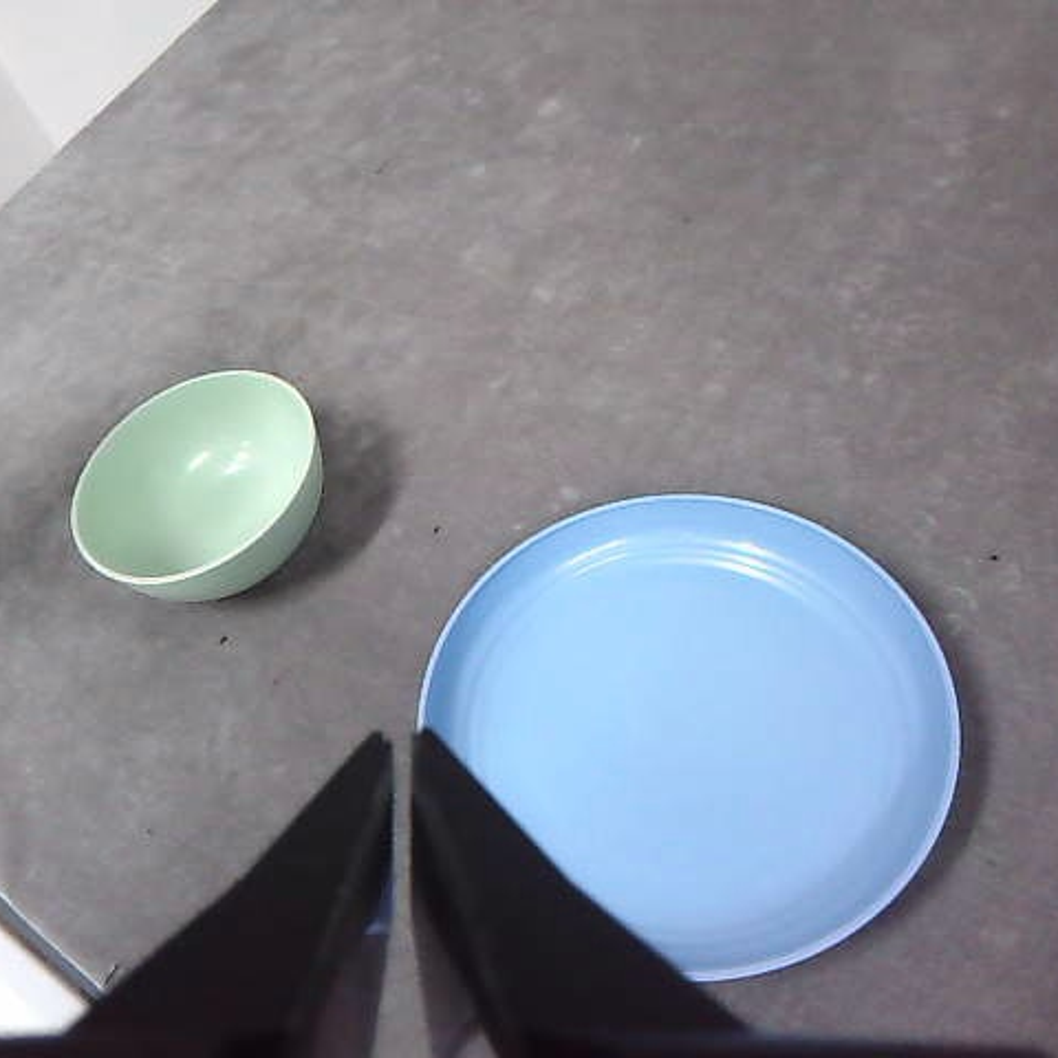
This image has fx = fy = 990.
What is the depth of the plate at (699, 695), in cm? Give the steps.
Physical span ≈ 19.4 cm
Edges: (538, 536), (895, 893)
Apparent span = √((895 - 538)² + (893 - 536)²) = 505 px
Distance = focal length · physical span / apparent span = 990 · 19.4 / 505 = 38.0 cm
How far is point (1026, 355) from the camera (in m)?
0.449
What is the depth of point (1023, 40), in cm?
56.5
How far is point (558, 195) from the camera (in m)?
0.618
